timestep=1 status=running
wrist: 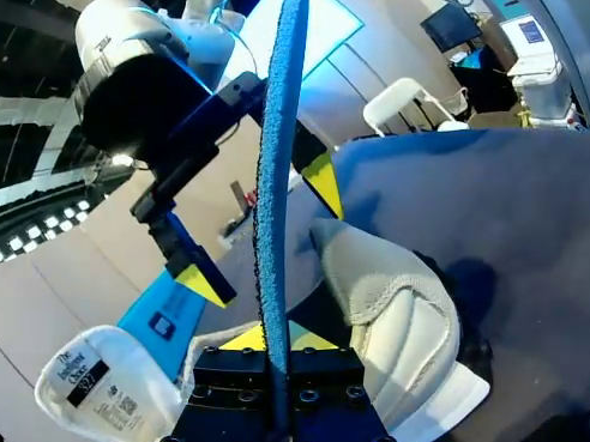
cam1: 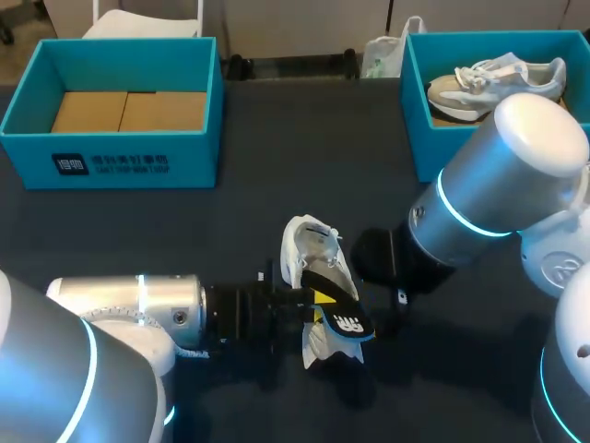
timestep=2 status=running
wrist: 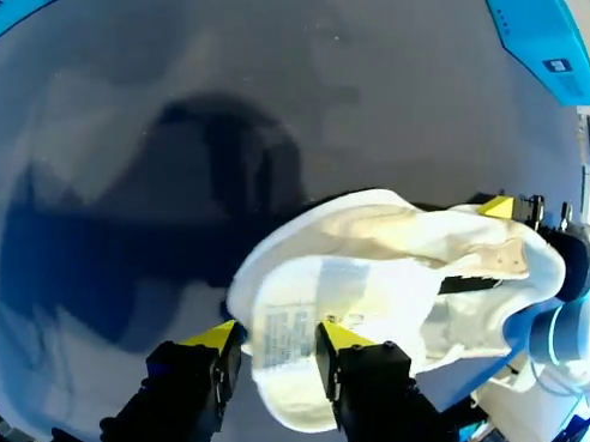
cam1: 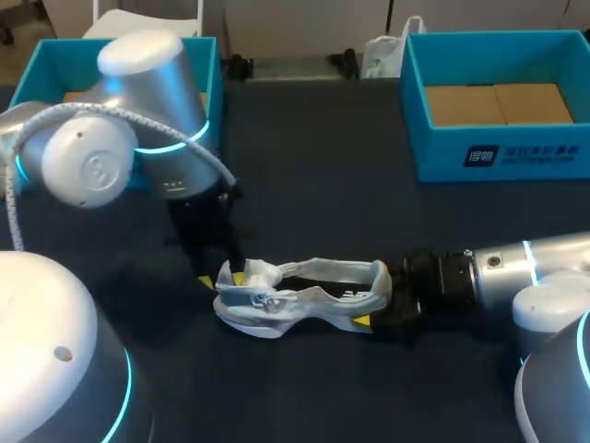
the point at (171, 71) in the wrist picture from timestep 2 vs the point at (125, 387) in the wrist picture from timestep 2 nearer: The point at (171, 71) in the wrist picture from timestep 2.
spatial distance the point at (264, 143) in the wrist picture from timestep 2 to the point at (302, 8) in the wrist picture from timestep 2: 11.9 cm.
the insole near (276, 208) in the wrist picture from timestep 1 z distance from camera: 6.7 cm.
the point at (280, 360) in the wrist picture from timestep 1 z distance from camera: 7.4 cm.
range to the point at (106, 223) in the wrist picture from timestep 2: 14.3 cm.
